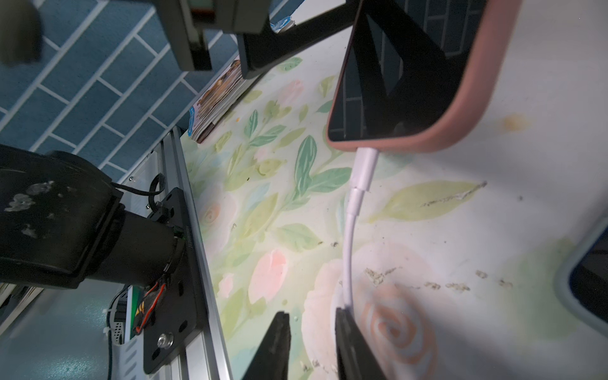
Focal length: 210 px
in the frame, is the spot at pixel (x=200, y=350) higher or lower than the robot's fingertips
lower
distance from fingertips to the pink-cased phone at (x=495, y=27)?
11.0 cm
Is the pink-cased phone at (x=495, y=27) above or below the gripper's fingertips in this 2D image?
above
